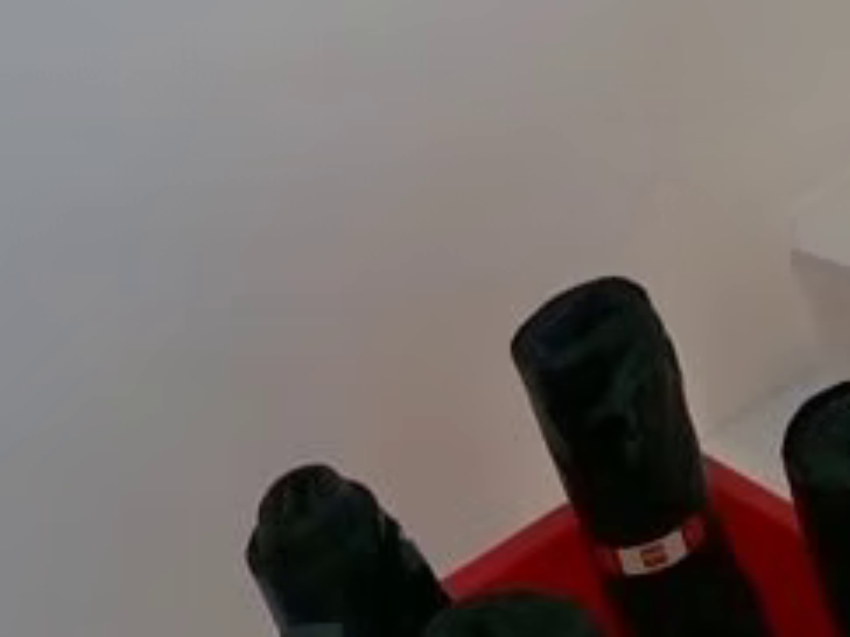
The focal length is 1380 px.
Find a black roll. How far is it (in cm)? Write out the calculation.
Position in the image: (592, 355)
Endpoints: (588, 542), (705, 496)
Span in pixels = √((705 - 588)² + (542 - 496)²) = 126 px
Actual span ≈ 3.8 cm
Distance from the camera = focal length · actual span / span in pixels = 1380 · 3.8 / 126 = 41.6 cm
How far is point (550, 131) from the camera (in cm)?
56.1
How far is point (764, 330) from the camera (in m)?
0.641
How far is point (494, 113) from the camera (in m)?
0.547
